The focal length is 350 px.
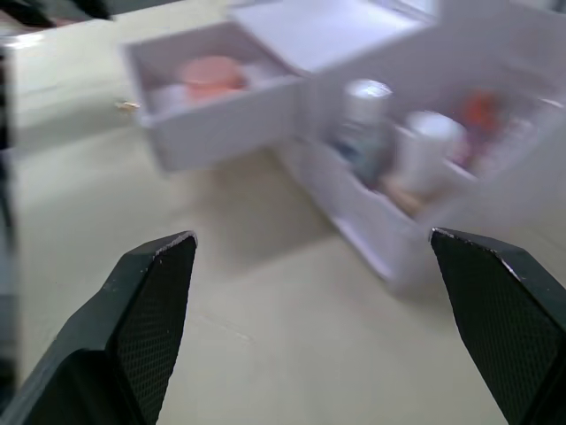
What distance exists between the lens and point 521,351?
0.212 feet

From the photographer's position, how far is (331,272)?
265 millimetres

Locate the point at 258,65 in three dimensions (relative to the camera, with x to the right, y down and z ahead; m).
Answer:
(-0.021, -0.128, 0.307)

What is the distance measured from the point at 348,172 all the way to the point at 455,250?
6.58 inches

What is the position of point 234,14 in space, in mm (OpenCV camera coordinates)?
(-45, -182, 321)

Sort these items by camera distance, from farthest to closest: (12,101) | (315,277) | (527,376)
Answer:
(12,101), (315,277), (527,376)

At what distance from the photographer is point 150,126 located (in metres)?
0.22

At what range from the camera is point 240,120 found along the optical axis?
0.805 feet

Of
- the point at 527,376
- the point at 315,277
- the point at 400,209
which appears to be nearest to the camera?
the point at 527,376

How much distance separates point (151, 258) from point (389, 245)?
0.623 ft

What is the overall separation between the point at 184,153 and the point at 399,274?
0.17 meters

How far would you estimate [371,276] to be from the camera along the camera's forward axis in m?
0.26

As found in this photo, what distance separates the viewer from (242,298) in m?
0.26

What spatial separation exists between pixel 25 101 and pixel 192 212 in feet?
1.23

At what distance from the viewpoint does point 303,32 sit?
11.06 inches

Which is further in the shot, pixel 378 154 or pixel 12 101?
pixel 12 101

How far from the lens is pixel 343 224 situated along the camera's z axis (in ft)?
0.92

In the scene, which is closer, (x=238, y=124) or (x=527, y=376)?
(x=527, y=376)

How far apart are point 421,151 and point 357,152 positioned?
0.192 ft

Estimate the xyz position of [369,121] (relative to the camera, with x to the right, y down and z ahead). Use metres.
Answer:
(0.057, -0.057, 0.227)

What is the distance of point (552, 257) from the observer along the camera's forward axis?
0.26m

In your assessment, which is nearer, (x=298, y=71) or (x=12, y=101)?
(x=298, y=71)
